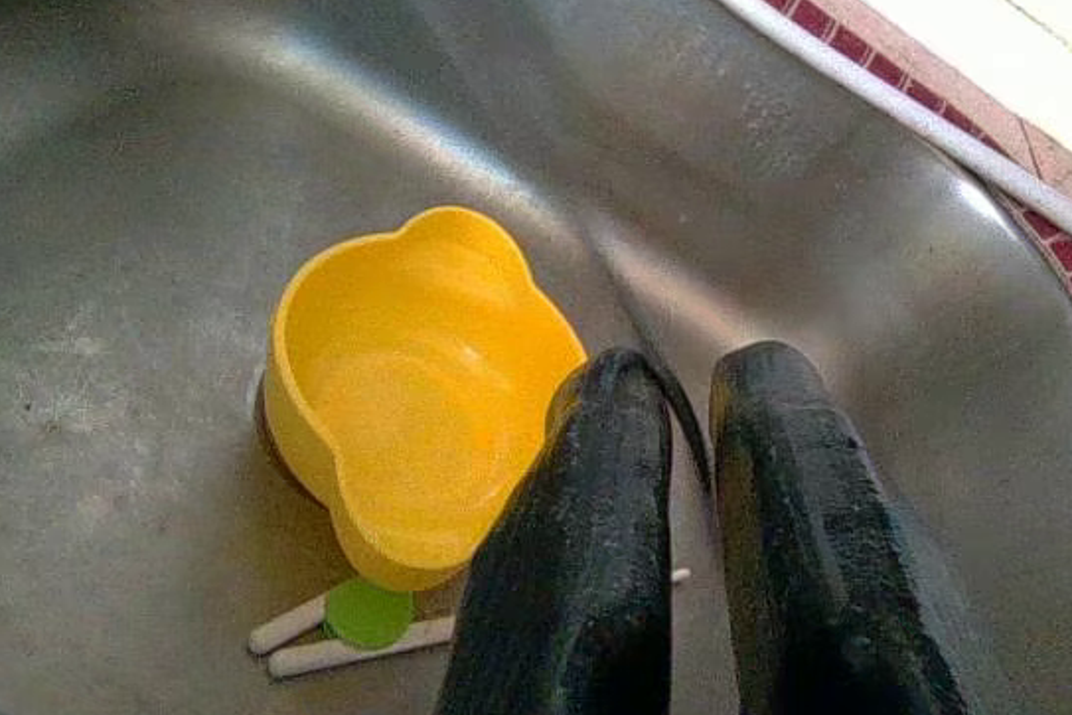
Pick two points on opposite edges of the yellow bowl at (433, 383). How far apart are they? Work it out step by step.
Physical span ≈ 10.4 cm
Edges: (294, 476), (553, 305)
Span in pixels = √((553 - 294)² + (476 - 305)²) = 310 px
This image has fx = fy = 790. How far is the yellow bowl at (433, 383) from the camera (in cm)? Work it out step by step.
Depth = focal length · physical span / span in pixels = 790 · 10.4 / 310 = 26.5 cm
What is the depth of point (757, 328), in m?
0.38
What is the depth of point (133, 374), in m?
0.25
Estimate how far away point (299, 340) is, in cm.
24.8
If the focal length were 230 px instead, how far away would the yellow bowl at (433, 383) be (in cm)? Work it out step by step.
Depth = focal length · physical span / span in pixels = 230 · 10.4 / 310 = 7.7 cm
